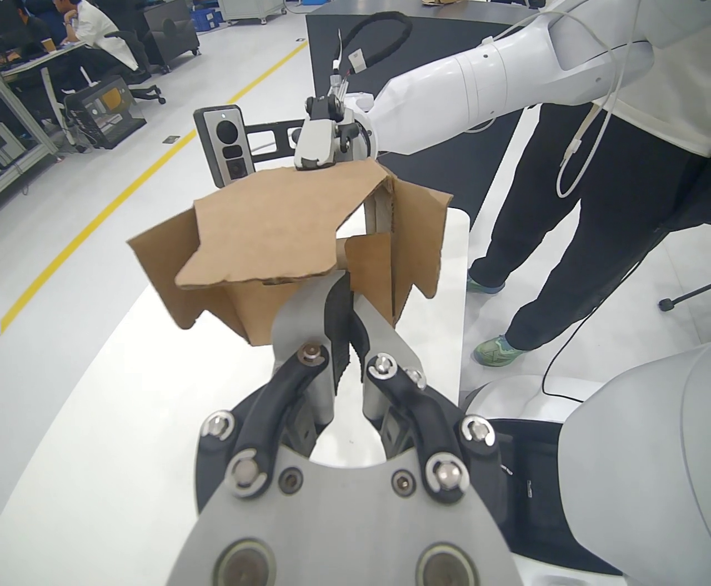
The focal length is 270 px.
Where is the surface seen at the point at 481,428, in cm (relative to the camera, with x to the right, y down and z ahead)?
(3.7, 3.6, 7.0)

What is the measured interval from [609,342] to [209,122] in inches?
61.98

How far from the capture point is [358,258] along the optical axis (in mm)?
132

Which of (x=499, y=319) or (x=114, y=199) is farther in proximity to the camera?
(x=114, y=199)

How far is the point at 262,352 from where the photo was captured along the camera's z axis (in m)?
0.43

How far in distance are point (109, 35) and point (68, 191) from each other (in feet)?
5.04

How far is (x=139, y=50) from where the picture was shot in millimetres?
2295

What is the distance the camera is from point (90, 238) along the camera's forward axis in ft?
5.08

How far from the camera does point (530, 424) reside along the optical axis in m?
0.65

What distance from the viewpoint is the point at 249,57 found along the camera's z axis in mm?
3300

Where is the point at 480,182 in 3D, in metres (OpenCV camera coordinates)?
(0.556, -0.467, 1.081)

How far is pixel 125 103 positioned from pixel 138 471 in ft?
10.57

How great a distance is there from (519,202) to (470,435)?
91.0 centimetres

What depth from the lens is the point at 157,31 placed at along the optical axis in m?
2.84

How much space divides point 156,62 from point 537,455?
501.2cm

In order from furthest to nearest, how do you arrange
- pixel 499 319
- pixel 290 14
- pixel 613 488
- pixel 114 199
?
pixel 290 14 > pixel 114 199 > pixel 499 319 > pixel 613 488

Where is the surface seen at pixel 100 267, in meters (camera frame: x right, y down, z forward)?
(-1.374, -0.156, 1.420)

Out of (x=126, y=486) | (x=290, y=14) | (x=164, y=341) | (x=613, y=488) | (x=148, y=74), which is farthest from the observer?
(x=290, y=14)

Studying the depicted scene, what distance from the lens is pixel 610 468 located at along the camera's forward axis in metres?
0.23

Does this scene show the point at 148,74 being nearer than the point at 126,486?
No

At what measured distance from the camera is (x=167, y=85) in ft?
9.59

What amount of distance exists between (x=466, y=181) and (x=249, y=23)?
6.05m

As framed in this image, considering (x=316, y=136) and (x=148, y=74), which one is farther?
(x=148, y=74)
